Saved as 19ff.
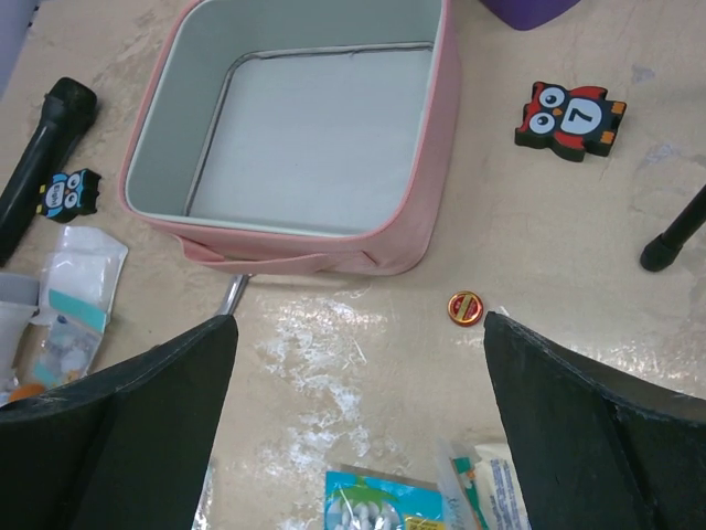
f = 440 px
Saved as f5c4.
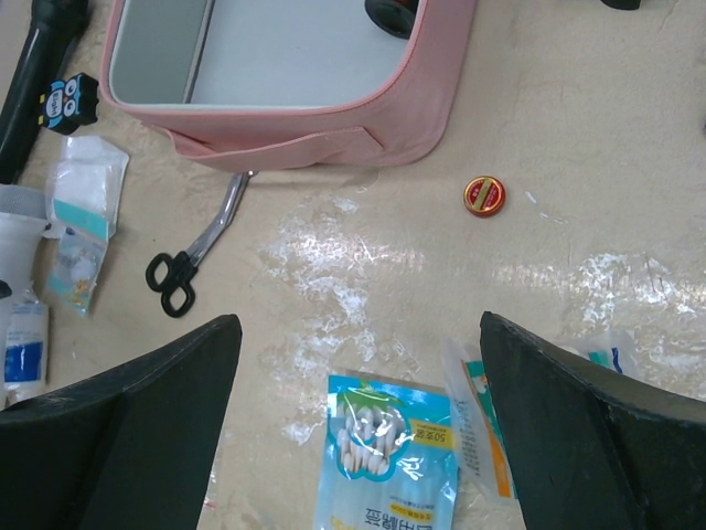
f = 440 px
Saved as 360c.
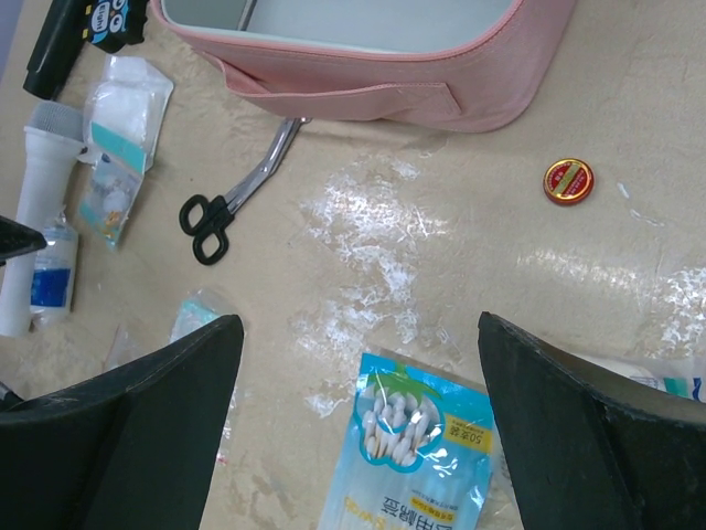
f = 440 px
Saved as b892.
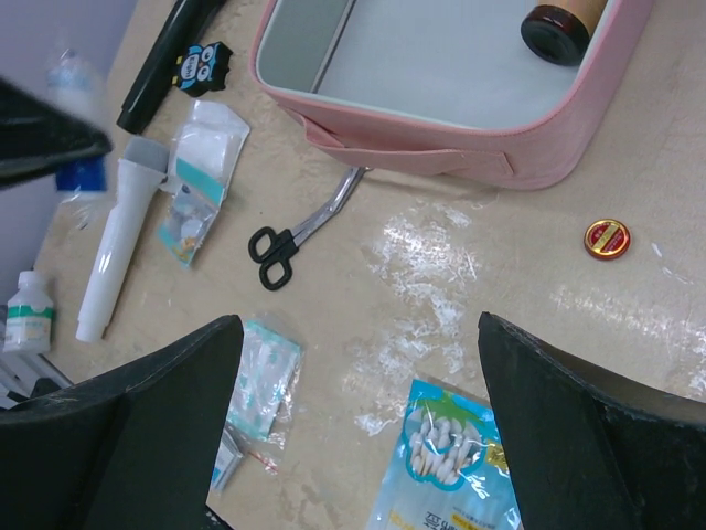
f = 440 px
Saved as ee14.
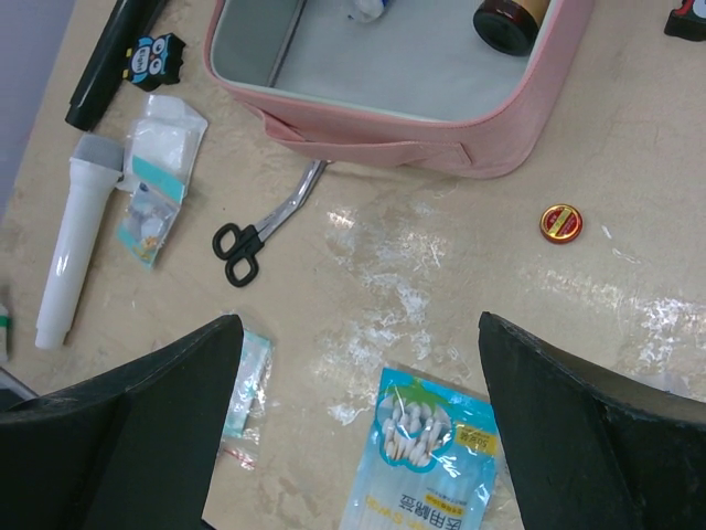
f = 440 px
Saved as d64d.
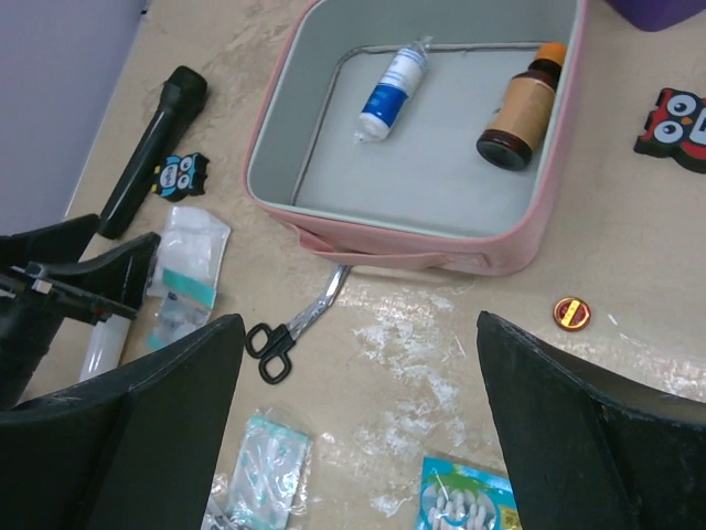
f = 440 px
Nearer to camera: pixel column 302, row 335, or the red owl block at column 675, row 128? The red owl block at column 675, row 128.
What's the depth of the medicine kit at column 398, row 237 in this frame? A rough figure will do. Approx. 31 cm.
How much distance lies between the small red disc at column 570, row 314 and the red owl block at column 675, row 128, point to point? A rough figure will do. Approx. 16 cm.
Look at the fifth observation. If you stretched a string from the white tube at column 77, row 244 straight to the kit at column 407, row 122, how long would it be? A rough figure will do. Approx. 39 cm.
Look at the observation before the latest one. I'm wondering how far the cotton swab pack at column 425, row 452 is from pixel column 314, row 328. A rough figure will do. Approx. 13 cm.
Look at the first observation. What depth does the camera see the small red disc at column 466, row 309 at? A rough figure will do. Approx. 32 cm.
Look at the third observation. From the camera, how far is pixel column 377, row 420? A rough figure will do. Approx. 27 cm.
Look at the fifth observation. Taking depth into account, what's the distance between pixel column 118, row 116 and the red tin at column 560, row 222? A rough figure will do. Approx. 49 cm.
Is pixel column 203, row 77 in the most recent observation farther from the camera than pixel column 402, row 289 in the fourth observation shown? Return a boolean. True
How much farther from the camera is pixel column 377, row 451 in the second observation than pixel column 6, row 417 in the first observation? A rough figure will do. 21 cm.
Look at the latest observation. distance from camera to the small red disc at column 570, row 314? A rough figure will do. Approx. 32 cm.
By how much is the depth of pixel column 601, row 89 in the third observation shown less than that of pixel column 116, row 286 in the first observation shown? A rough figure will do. 19 cm.
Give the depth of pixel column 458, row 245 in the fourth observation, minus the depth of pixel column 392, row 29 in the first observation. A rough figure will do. -6 cm.
